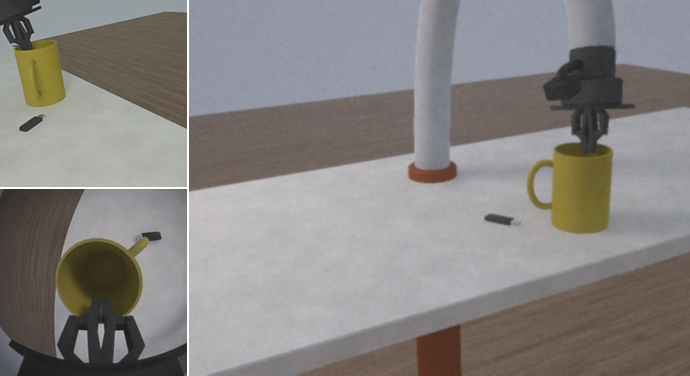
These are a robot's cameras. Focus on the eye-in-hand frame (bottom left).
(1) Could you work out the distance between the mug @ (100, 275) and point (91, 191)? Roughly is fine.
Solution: 21cm
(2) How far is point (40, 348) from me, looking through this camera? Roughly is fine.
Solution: 173cm
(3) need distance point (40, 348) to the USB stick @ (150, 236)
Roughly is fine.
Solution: 285cm
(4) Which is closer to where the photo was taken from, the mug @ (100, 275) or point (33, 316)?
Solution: The mug @ (100, 275)
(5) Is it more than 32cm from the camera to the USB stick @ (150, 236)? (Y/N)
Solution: N
